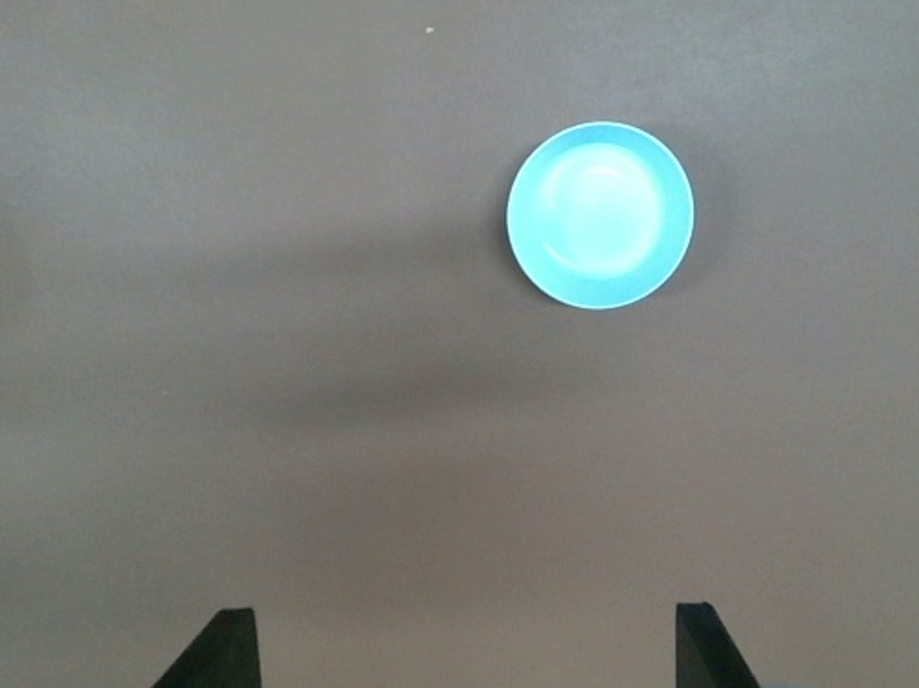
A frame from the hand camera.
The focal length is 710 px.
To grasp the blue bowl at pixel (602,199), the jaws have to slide right.
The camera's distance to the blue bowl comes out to 49.5 centimeters.
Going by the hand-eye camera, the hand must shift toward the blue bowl up.
